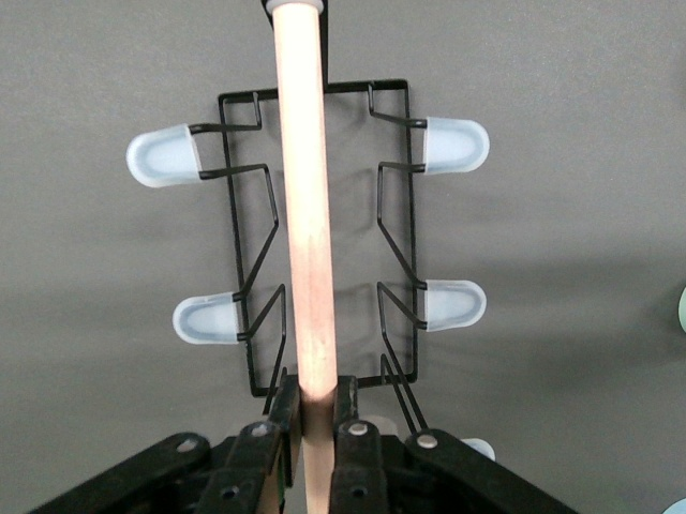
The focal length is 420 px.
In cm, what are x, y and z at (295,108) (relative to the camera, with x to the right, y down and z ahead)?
(-1.5, -4.6, 12.4)

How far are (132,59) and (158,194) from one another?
92 mm

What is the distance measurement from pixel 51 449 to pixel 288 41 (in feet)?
1.265

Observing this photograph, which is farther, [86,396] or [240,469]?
[86,396]

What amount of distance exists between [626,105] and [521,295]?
16.0 cm

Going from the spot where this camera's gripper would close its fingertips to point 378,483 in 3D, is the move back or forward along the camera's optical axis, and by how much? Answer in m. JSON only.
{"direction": "back", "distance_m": 0.075}

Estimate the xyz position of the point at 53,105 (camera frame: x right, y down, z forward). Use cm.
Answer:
(-20.4, -10.9, 28.7)

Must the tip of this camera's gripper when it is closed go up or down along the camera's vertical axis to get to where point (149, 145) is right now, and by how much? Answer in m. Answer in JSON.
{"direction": "up", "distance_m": 0.103}

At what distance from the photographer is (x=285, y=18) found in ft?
0.390

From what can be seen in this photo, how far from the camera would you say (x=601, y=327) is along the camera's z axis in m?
0.340

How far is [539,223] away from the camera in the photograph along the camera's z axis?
1.050 ft

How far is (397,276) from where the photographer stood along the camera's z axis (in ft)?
1.065

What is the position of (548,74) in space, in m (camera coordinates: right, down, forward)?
(0.146, -0.135, 0.297)

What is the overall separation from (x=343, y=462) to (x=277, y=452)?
0.78 inches

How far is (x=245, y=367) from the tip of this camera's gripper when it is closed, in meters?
0.185

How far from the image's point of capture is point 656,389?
1.164 ft

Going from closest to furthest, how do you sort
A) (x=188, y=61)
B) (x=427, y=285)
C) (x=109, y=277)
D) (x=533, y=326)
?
(x=427, y=285)
(x=188, y=61)
(x=109, y=277)
(x=533, y=326)

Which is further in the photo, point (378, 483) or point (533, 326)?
point (533, 326)

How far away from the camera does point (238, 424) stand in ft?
1.128

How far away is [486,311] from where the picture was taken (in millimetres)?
334

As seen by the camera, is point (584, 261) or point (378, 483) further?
point (584, 261)

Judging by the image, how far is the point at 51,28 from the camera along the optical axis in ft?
0.908

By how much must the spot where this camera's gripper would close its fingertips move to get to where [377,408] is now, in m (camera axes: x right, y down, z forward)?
(0.037, 0.061, 0.184)

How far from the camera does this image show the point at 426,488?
0.106m

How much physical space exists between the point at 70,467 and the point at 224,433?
133 mm

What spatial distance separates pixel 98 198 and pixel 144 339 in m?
0.113

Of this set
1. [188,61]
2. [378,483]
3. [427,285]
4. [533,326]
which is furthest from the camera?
[533,326]
